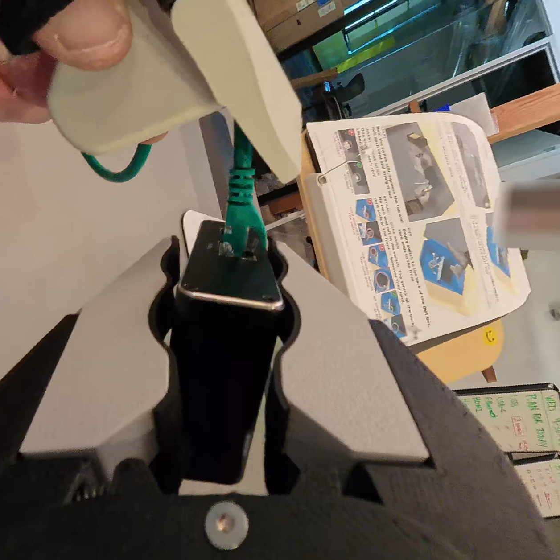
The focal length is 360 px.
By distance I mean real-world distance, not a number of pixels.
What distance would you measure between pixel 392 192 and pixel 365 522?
45.8cm

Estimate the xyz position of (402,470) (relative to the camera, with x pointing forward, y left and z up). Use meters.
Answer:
(0.065, -0.020, -0.032)

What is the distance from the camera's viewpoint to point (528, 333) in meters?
4.27

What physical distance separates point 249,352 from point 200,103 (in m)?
0.07

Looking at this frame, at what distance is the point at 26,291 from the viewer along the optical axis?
9.11 inches

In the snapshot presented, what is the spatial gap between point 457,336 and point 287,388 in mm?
466

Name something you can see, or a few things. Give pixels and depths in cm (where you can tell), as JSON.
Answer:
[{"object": "black ethernet switch", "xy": [227, 337], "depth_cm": 9.0}, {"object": "green ethernet cord", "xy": [240, 188]}]

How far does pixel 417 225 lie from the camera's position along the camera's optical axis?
18.93 inches

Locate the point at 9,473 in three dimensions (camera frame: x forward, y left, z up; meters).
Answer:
(0.053, 0.045, -0.032)

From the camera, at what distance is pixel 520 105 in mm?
2468

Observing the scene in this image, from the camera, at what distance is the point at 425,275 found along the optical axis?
1.561 feet

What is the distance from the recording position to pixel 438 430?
0.237 ft

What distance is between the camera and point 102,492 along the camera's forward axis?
6.2 centimetres

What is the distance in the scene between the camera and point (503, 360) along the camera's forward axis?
432.0 centimetres

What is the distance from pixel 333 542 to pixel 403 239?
450mm
